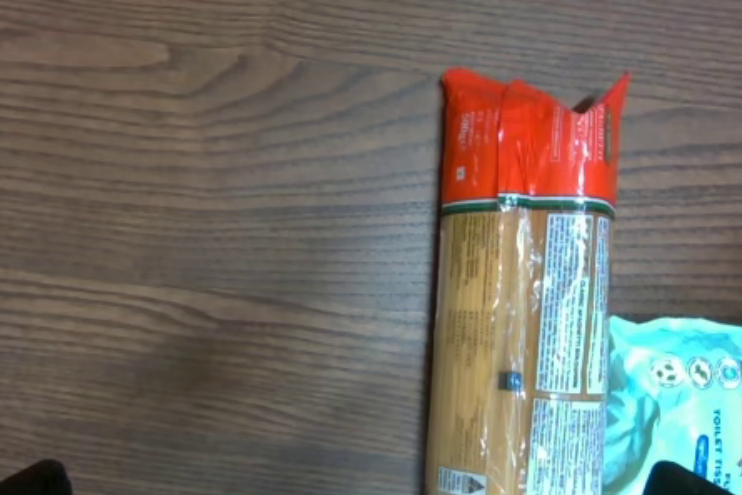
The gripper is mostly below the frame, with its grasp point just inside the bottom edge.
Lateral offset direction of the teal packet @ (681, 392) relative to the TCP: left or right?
Right
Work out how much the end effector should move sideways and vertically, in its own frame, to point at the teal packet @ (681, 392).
Right 15.0 centimeters and down 7.1 centimeters
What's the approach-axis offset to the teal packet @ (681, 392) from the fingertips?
12.9 centimeters
